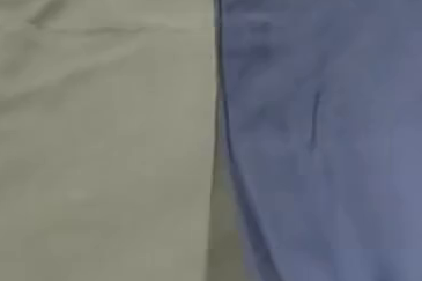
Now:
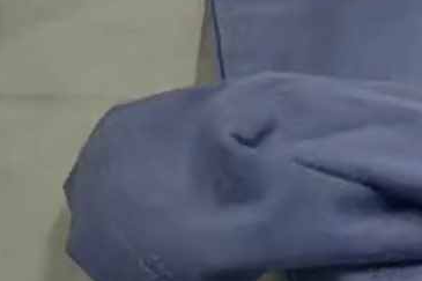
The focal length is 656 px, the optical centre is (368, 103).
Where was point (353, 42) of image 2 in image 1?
out of view
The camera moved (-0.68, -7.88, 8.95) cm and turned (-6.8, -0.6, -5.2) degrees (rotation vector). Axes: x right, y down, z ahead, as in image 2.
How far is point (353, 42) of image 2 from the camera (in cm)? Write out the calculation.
In image 1: out of view, so can't triangulate
Depth: about 22.5 cm
